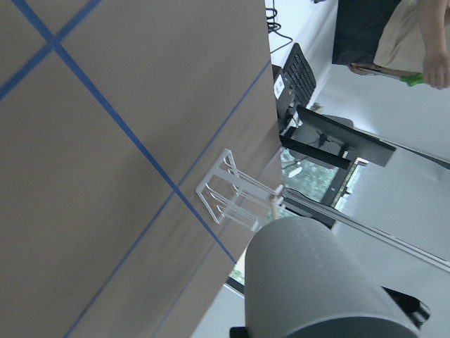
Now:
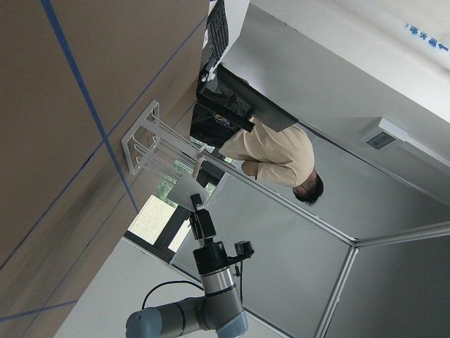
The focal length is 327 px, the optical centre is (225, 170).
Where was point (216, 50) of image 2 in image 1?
[301, 93]
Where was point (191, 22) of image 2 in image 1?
[252, 70]
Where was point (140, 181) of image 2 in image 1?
[229, 230]
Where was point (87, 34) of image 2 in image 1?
[131, 94]
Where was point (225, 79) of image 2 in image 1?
[309, 120]
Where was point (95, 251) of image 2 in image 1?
[191, 301]
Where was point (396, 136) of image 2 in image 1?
out of view
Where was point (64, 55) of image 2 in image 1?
[111, 116]
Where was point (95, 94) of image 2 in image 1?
[153, 148]
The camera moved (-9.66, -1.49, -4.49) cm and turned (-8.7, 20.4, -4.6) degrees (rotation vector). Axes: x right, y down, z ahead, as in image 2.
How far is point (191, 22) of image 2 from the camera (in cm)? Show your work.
Same point in image 1: (252, 70)
Lens distortion: small
Corrected for the turn = (252, 70) rotated by (8.7, -20.4, 4.6) degrees = (142, 6)
Disparity in x = 142 − 191 = -49 px
Pixels from centre = 142 − 225 = -83 px
Depth = (focal length × move right − pixels from centre × move ahead) ÷ disparity = (327 × (-9.66) − (-83) × (-4.49)) ÷ (-49) = (-3158.82 − 372.67) ÷ (-49) = -3531.49 ÷ (-49) = 72.1 cm
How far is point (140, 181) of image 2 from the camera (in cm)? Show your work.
Same point in image 1: (229, 230)
Lens distortion: small
Corrected for the turn = (229, 230) rotated by (8.7, -20.4, 4.6) degrees = (106, 177)
Disparity in x = 106 − 140 = -34 px
Pixels from centre = 106 − 225 = -119 px
Depth = (focal length × move right − pixels from centre × move ahead) ÷ disparity = (327 × (-9.66) − (-119) × (-4.49)) ÷ (-34) = (-3158.82 − 534.31) ÷ (-34) = -3693.13 ÷ (-34) = 108.6 cm
